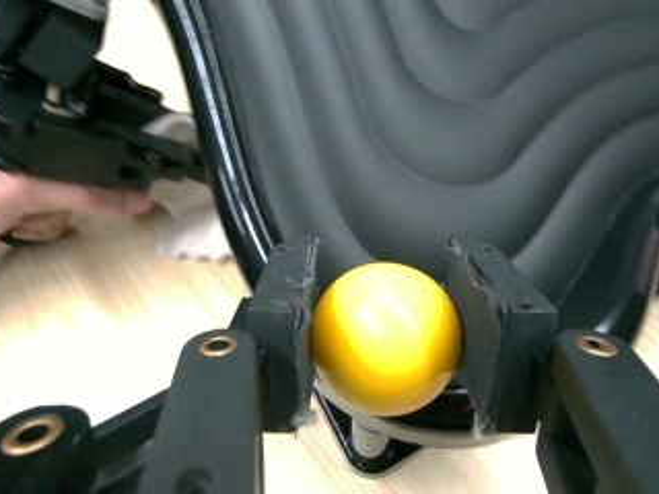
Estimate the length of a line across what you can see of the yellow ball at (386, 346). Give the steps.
Real span: about 3.0 cm
Edges: (386, 264), (386, 414)
Apparent span = 414 - 264 = 150 px
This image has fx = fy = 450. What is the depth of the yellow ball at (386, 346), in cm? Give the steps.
Distance = focal length * real span / apparent span = 450 * 3.0 / 150 = 9.0 cm
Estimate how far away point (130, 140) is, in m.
0.21
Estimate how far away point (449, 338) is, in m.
0.09
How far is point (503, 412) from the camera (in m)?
0.08
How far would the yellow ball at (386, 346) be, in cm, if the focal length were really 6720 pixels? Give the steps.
Distance = focal length * real span / apparent span = 6720 * 3.0 / 150 = 134.4 cm
